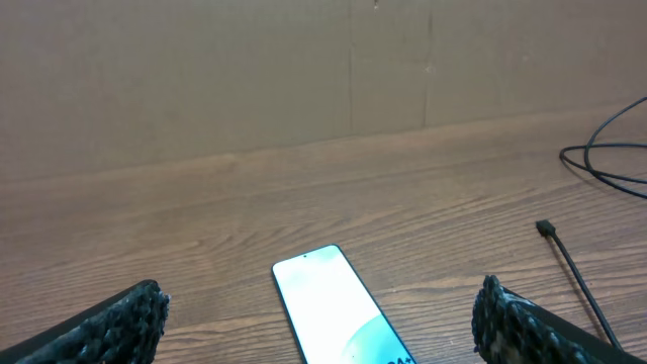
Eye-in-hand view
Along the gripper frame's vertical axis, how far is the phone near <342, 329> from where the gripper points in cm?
down: 15.2 centimeters
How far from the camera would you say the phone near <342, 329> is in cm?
approximately 26.7 centimeters
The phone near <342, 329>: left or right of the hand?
right
